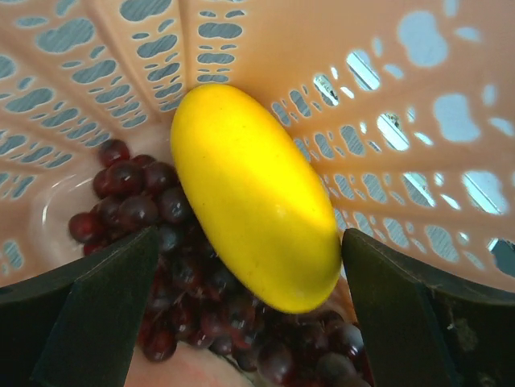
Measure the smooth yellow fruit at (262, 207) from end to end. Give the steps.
Physical span ≈ 11.3 cm
Opposite edges: (191, 90), (321, 303)
Apparent span = √((321 − 191)² + (303 − 90)²) = 250 px
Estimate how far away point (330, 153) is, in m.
0.14
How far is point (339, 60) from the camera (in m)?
0.11
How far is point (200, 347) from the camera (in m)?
0.17
